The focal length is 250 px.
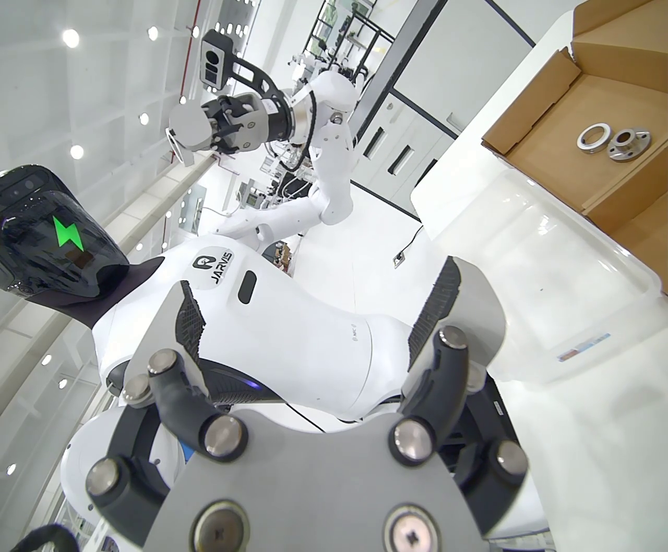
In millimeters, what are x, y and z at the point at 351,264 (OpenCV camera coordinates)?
(344, -43, 2952)

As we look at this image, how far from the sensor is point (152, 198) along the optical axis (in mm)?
4100

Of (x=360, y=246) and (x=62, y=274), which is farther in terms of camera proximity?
(x=360, y=246)

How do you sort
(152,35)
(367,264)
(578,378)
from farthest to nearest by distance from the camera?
(152,35) → (367,264) → (578,378)

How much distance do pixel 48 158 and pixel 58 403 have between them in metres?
3.513

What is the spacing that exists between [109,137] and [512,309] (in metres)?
4.921

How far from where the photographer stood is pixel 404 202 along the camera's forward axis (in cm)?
110.0

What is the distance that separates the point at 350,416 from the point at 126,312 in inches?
16.85

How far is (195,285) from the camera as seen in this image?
0.365m

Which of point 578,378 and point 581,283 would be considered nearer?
point 578,378

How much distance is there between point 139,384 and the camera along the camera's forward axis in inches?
2.93

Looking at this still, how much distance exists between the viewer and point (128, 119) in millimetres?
3605

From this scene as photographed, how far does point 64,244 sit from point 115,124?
4492 millimetres

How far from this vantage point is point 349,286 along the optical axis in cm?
270.1

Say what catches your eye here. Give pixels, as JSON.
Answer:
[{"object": "flange", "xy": [629, 144]}, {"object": "small ring", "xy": [593, 137]}]

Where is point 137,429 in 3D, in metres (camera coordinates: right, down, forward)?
(-0.049, 0.043, 0.065)

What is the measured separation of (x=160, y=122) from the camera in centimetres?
420.6

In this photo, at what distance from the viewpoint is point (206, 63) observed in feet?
1.087
